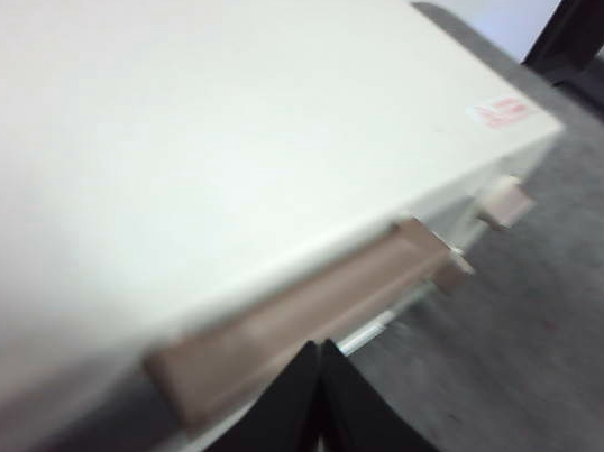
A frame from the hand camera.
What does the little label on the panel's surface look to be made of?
Paper or thin plastic

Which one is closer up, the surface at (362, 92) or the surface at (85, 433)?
surface at (85, 433)

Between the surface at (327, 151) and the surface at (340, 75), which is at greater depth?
surface at (340, 75)

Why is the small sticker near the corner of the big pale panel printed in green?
The printing on that sticker is actually red or pinkish, not green.

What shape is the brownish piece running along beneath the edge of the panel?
Long and rectangular

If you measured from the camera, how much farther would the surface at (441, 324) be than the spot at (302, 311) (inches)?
10.5

